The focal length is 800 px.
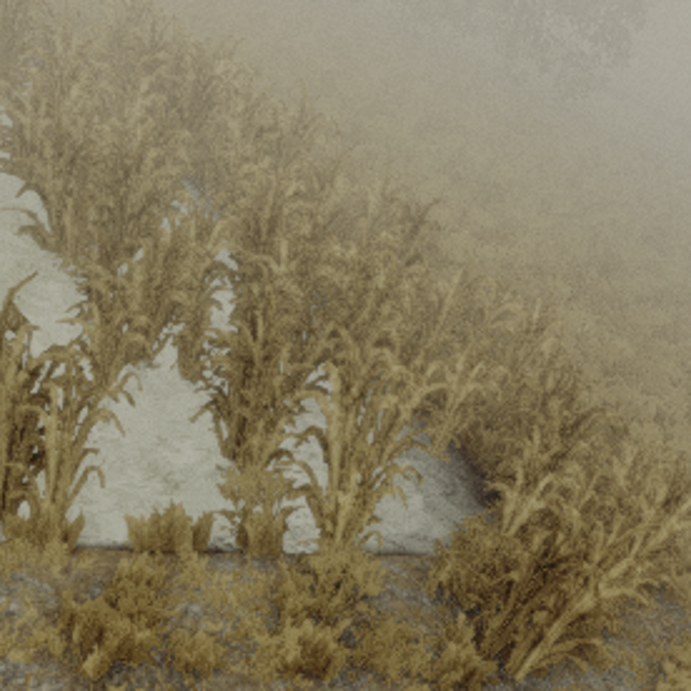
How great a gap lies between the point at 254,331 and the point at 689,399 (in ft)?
26.7

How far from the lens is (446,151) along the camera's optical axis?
813 inches

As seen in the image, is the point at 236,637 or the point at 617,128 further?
the point at 617,128

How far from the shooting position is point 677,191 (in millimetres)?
29623

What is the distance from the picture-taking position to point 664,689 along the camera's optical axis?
613 cm

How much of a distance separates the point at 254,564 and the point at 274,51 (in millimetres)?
17640

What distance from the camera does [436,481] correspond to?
8.79 meters

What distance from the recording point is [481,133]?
989 inches

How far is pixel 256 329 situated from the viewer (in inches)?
305

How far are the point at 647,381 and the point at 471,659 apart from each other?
26.7 ft

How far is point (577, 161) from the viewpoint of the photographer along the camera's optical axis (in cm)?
2538

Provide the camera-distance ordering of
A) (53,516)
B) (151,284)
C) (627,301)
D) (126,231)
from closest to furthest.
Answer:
(53,516) → (151,284) → (126,231) → (627,301)

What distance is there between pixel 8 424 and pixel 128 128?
575 cm

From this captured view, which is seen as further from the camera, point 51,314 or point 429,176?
point 429,176

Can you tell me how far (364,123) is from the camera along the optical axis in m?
18.9

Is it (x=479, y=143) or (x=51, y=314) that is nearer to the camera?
(x=51, y=314)

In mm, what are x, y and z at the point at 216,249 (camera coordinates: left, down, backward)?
(1376, -1025, -9241)

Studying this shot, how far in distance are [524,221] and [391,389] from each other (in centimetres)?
1071

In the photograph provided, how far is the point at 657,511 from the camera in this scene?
276 inches

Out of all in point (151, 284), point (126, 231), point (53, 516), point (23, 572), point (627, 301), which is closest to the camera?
point (23, 572)

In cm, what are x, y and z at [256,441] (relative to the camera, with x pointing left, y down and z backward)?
(77, 89, -728)

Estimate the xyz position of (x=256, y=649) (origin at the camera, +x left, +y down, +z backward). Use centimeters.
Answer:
(62, 221, -570)
